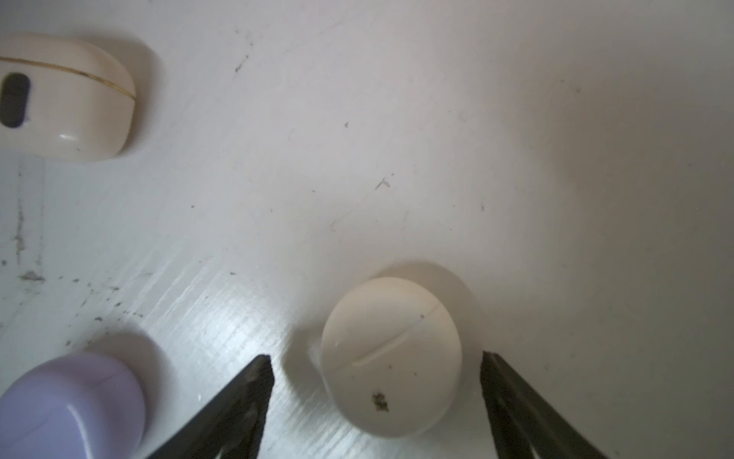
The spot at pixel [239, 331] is 0.00 metres above the table.
